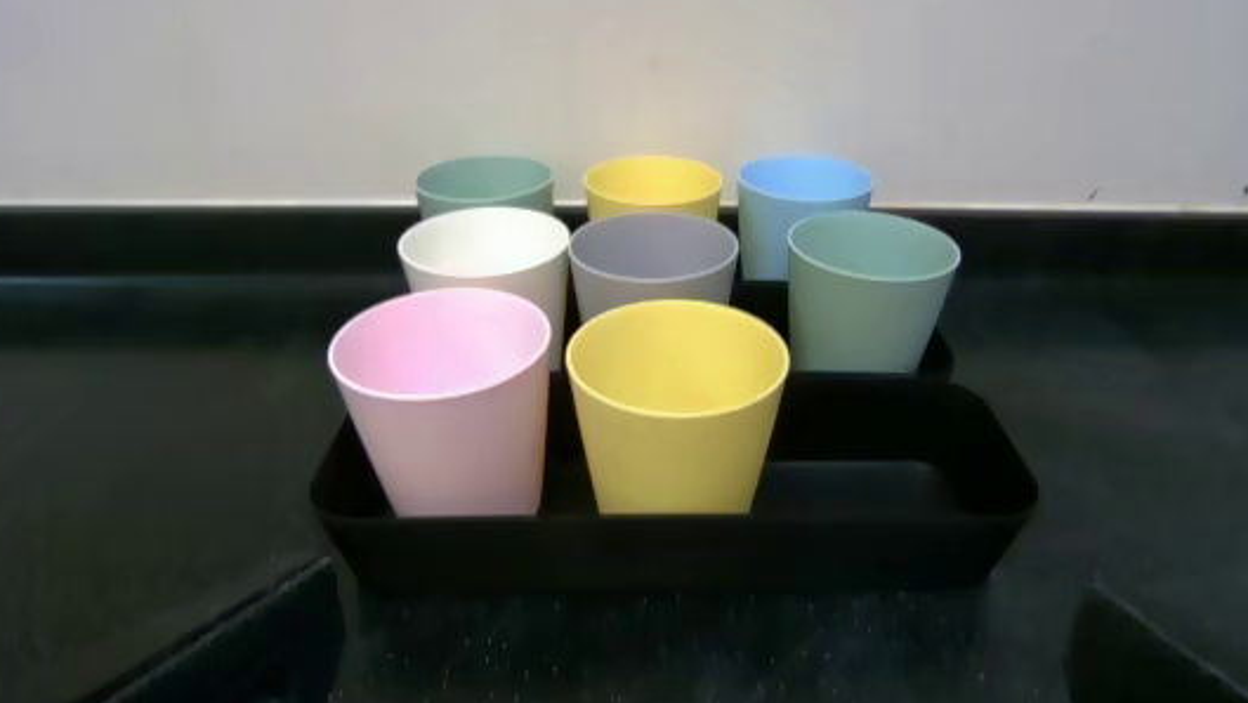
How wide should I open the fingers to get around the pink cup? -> 6.5 cm.
